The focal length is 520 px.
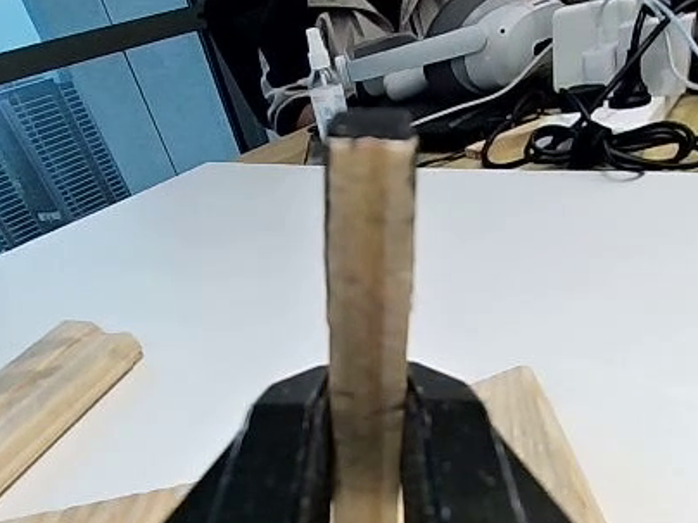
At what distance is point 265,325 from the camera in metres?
0.340

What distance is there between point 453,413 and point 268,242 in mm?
403

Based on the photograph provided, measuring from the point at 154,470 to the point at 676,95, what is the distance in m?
0.544

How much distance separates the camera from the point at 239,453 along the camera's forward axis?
2.74 inches

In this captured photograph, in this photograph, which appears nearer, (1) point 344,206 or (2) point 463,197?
(1) point 344,206

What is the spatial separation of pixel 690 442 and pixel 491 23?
55.3cm

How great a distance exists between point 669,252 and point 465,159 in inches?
11.71

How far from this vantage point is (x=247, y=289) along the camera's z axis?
0.395m

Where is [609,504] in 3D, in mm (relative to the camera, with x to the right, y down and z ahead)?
(89, 83, 166)

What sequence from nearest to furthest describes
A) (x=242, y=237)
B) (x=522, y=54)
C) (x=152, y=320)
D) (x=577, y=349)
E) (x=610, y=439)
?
(x=610, y=439) → (x=577, y=349) → (x=152, y=320) → (x=242, y=237) → (x=522, y=54)

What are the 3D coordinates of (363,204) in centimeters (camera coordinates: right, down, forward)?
(0.2, -0.8, 7.4)

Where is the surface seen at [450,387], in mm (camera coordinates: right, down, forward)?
(17, 21, 83)

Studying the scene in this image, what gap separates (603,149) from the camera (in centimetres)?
43.7

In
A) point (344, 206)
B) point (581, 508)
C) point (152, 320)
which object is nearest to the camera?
point (344, 206)

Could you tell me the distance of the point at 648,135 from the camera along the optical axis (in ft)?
1.452

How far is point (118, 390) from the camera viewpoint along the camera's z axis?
31.1cm

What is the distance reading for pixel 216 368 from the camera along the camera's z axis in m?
0.307

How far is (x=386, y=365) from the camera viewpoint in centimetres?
7.9

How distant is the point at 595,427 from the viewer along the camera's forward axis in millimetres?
199

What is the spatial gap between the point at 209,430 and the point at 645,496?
0.637 feet

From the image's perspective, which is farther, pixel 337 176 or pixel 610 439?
pixel 610 439

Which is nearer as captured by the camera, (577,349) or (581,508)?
(581,508)

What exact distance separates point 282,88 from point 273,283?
91.4 cm
